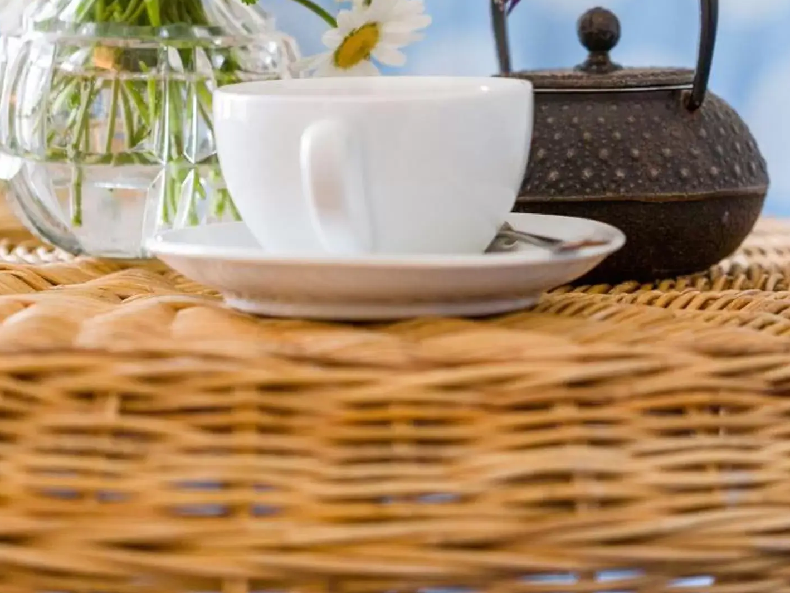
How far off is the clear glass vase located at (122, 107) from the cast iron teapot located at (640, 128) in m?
0.185
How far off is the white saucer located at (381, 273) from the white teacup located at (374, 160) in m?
0.035
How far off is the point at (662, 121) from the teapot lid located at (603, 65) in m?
0.042
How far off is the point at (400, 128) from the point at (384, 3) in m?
0.157
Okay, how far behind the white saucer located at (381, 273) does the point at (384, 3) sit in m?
0.157
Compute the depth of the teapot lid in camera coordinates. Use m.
0.954
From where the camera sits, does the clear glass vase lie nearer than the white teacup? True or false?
false
